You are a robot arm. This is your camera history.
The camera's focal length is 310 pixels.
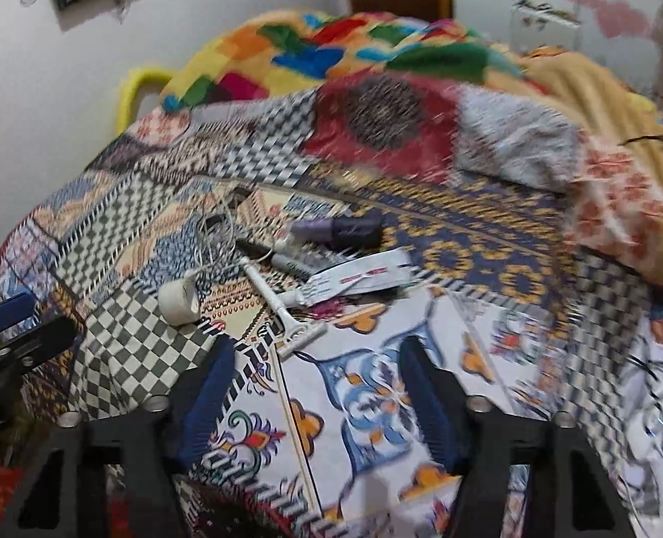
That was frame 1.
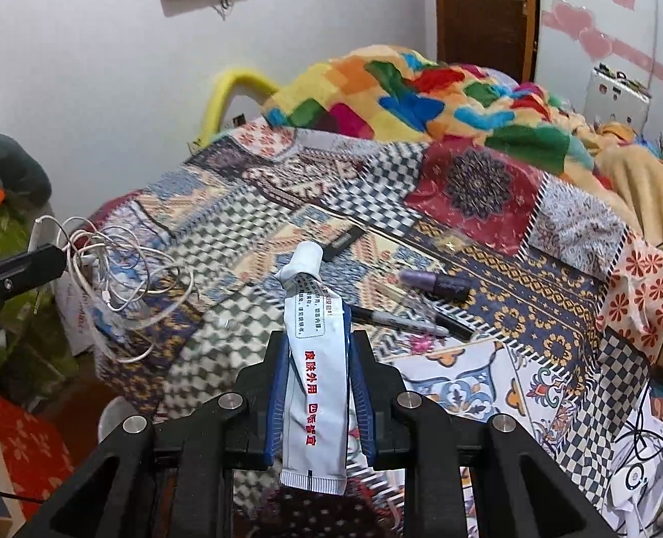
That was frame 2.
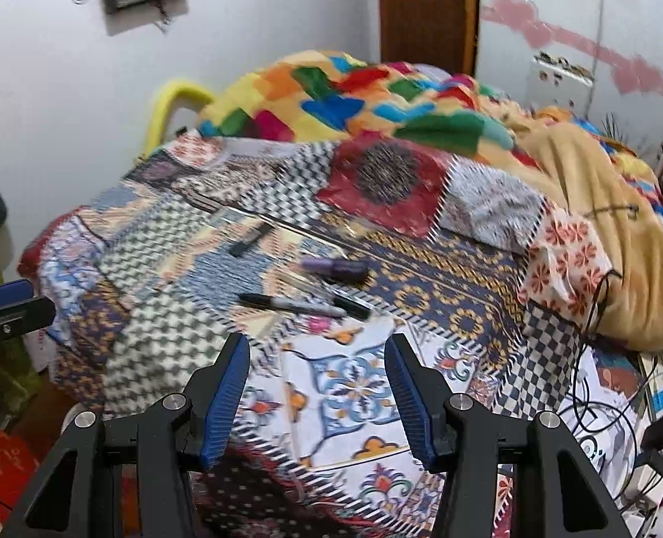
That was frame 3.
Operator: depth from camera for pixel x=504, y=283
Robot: about 378 millimetres
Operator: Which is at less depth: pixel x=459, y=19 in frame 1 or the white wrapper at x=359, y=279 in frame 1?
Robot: the white wrapper at x=359, y=279 in frame 1
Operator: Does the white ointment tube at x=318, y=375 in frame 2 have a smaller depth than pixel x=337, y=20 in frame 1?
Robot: yes
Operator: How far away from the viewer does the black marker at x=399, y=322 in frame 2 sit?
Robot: about 331 millimetres
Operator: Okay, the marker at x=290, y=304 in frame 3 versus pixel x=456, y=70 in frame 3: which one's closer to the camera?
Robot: the marker at x=290, y=304 in frame 3
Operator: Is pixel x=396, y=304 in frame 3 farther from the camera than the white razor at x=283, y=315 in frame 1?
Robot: yes
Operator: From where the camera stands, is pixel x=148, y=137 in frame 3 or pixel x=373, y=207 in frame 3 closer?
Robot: pixel x=373, y=207 in frame 3
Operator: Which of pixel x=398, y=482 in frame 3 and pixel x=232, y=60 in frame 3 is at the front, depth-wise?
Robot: pixel x=398, y=482 in frame 3
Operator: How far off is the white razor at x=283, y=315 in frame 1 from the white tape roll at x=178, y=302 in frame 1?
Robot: about 86 millimetres
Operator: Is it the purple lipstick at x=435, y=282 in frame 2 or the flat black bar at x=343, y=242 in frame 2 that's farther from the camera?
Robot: the flat black bar
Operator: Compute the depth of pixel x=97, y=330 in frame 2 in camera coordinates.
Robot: about 398 millimetres
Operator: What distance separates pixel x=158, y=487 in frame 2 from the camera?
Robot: about 54 millimetres
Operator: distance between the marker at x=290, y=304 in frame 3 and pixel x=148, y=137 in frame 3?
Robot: about 1226 millimetres
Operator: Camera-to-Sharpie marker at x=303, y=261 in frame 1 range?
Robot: about 272 millimetres
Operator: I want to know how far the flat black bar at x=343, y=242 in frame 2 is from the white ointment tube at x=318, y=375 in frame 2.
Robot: about 326 millimetres
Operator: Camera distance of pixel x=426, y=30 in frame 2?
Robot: about 2075 millimetres
